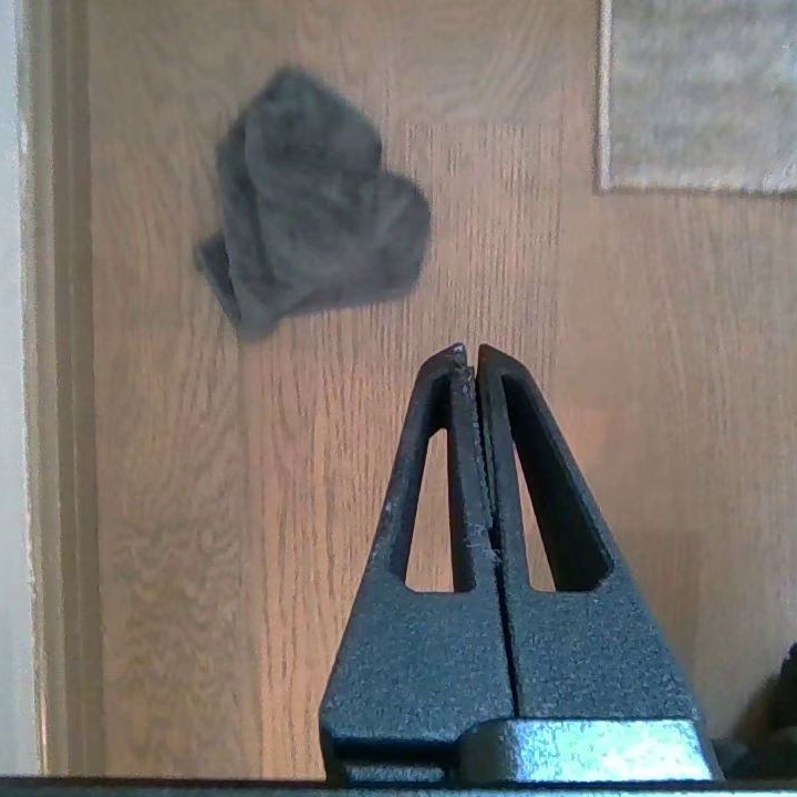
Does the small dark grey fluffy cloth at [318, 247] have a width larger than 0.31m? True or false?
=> false
